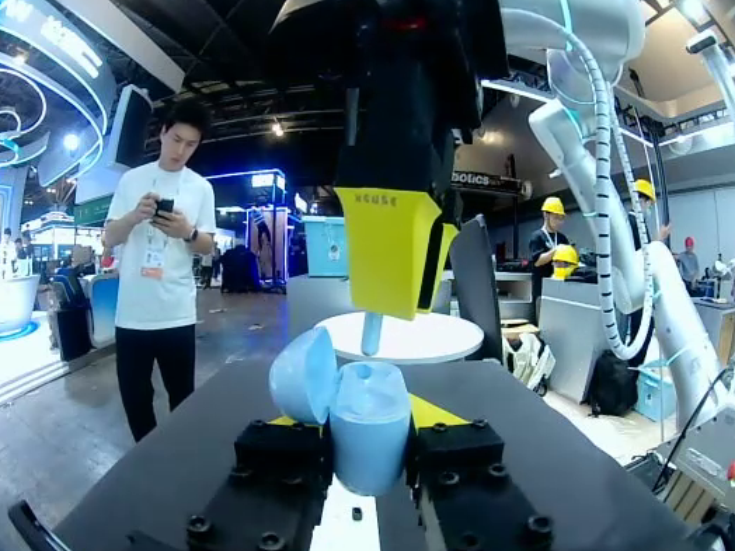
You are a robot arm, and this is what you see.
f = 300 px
> The point at (227, 466) from the point at (418, 275), distance (inches)? No need to be exact. Answer in JSON.
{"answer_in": 15}
> Would you say the point at (227, 466) lies more than 5 inches from where the camera is? Answer in JSON.
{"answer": true}
> The point at (387, 91) vs the point at (498, 328), which is nearer the lens? Answer in JSON.
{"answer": "point at (387, 91)"}
> Kindly provide the distance between the point at (142, 171) and the point at (157, 442). (Unit: inches) No need to be exact. Answer in JSON.
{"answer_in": 34}
